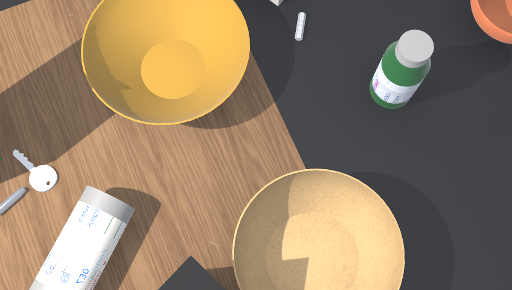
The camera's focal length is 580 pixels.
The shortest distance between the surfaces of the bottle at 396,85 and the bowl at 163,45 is 0.121 metres.
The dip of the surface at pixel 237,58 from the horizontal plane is 53 deg.
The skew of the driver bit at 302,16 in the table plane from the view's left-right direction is 81 deg.
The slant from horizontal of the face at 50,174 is 0 deg.
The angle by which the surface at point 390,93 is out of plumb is 0 deg.
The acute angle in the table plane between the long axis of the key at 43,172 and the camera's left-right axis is 33 deg.
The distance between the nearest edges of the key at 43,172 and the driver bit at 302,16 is 0.272 metres.
